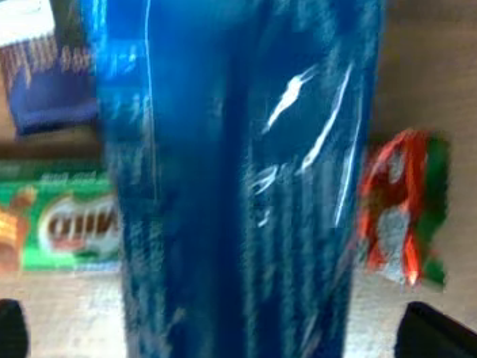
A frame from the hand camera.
If the camera may only move in a straight line, which of the long blue packet at (239, 155) or the green Milo bar at (2, 229) is the shorter trip to bump?
Answer:
the long blue packet
After a left-right flip of the picture, where would the green Milo bar at (2, 229) sit relative to the long blue packet at (239, 155): left or right?
Answer:
right
Cropping away the half of the image without the green Milo bar at (2, 229), which half would be kept, right or left?
Answer:
left
